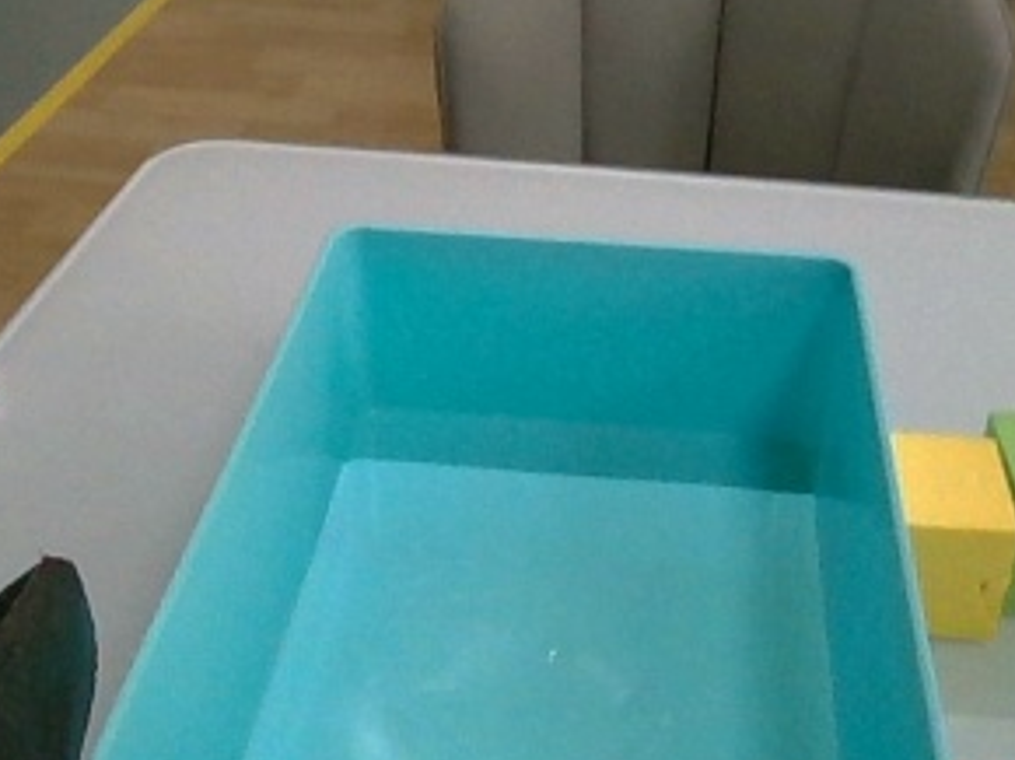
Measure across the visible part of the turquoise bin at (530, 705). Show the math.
True size ≈ 24.0 cm
Opposite edges: (172, 580), (930, 667)
Size in pixels = √((930 − 172)² + (667 − 580)²) = 763 px
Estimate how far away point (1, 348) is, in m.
0.760
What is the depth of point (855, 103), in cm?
101.3
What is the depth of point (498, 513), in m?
0.637
